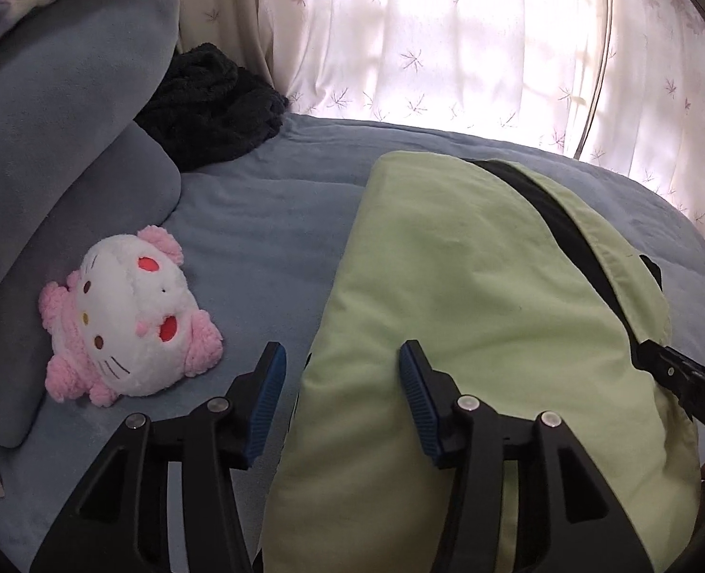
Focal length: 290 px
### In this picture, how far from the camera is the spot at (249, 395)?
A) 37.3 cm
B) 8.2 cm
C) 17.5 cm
B)

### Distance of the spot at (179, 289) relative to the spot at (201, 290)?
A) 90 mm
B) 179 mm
A)

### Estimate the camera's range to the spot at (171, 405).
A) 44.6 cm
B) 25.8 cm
B)

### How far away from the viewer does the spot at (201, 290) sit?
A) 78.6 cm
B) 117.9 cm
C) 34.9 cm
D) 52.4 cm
C)

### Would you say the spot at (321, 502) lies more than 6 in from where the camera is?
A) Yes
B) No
B)

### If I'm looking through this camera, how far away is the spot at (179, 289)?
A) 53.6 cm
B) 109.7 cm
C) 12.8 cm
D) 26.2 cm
D)

